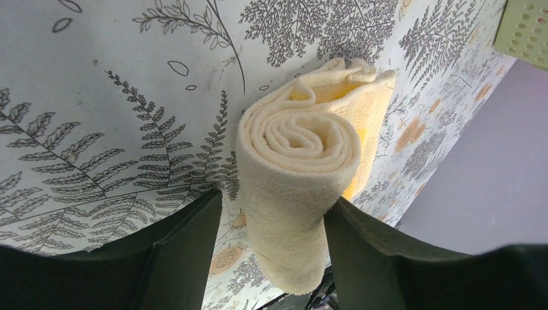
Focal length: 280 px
Operator: What distance separates the pale yellow towel located at column 300, row 152 from the floral table located at column 97, row 97? Write numbers in words.
Robot: seven centimetres
Operator: What's farther from the viewpoint: the pale yellow towel located at column 300, row 152 or the floral table located at column 97, row 97?
Robot: the pale yellow towel
Operator: Please tell me the depth of the surface at column 63, row 26 as seen from the camera. Write numbers in words.
Robot: seven centimetres
